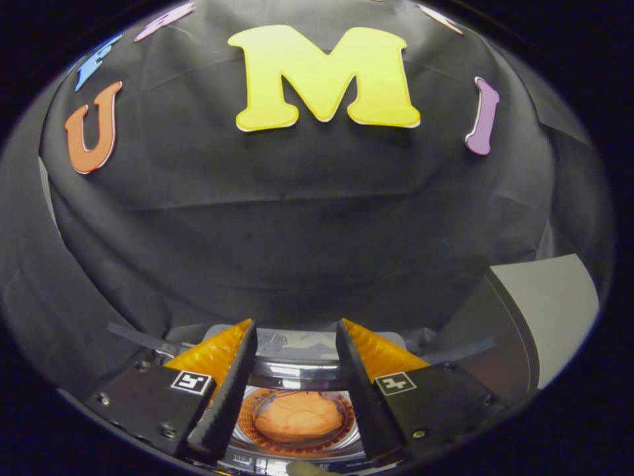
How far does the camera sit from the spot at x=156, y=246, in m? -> 0.513 m
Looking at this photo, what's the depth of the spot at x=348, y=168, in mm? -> 427 mm
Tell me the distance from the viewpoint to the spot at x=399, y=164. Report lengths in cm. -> 42.6 cm
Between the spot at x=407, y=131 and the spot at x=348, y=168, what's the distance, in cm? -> 17.0 cm
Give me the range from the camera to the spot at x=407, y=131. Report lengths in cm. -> 37.4 cm
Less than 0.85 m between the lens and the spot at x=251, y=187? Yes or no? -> Yes
